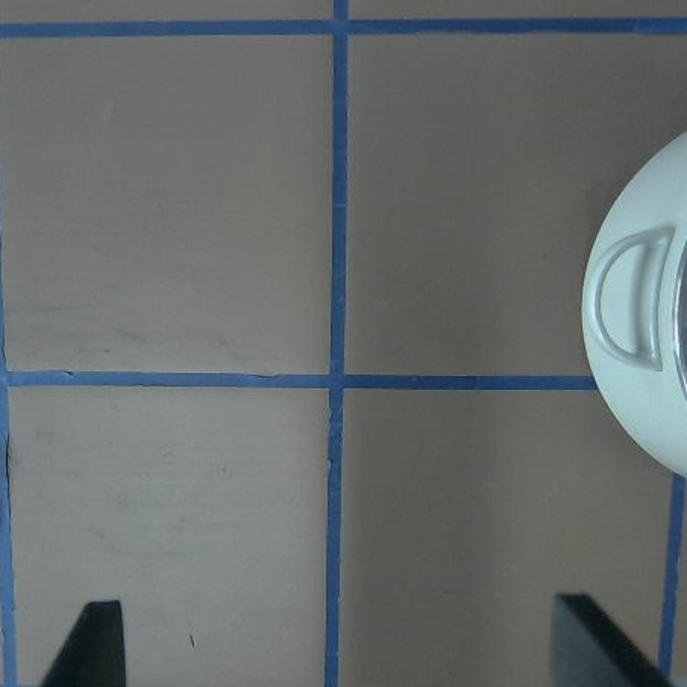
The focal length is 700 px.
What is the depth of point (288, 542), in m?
0.504
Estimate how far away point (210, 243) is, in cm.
48.4
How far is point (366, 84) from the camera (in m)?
0.468
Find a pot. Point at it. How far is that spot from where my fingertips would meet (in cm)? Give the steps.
Where the fingertips would meet: at (331, 613), depth: about 16.0 cm
Pot: at (672, 269), depth: about 34.7 cm
Ahead = object depth - fingertip depth = 34.7 - 16.0 = 18.7 cm
Right of the fingertips: about 18.3 cm
Down from the fingertips: about -10.3 cm
Distance = sqrt(ahead^2 + right^2 + down^2) = sqrt(18.7^2 + 18.3^2 + (-10.3)^2) = 28.1 cm
